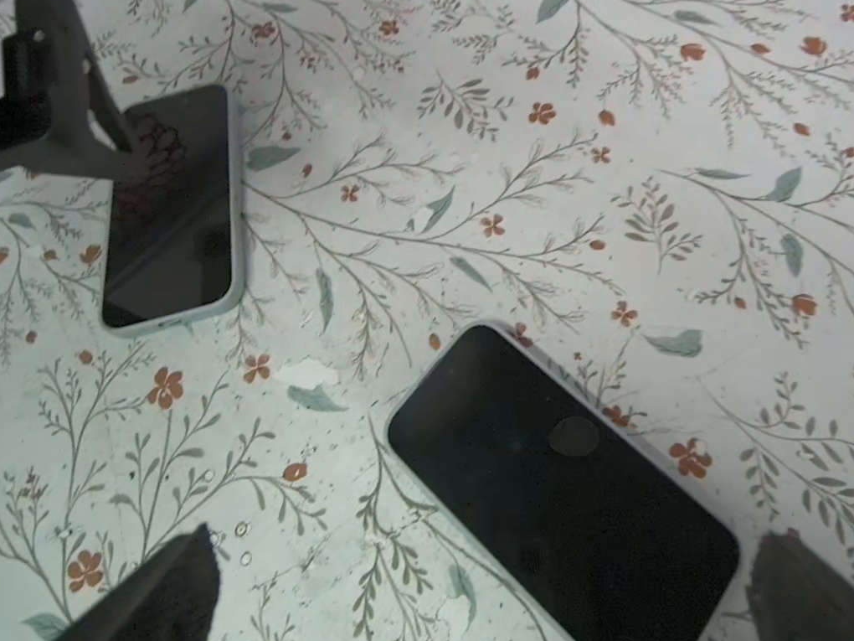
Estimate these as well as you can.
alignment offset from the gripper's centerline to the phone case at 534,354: 2 cm right, 8 cm down
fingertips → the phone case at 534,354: 18 cm
